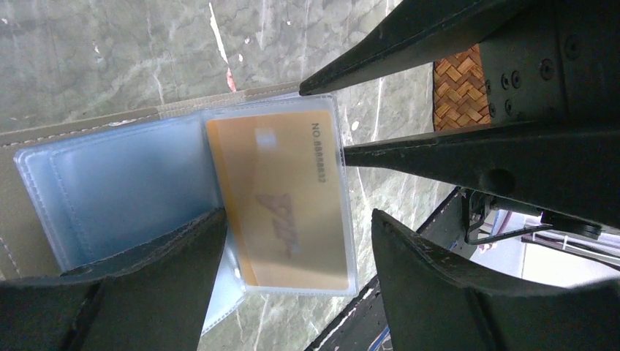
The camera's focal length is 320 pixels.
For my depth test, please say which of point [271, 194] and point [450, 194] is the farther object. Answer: point [450, 194]
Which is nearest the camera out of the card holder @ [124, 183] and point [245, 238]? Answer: card holder @ [124, 183]
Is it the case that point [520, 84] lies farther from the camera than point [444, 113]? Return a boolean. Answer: false
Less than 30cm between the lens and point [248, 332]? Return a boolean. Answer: true
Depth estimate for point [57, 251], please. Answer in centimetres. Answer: 10.9
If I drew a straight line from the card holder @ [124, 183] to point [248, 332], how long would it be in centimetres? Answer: 11.3
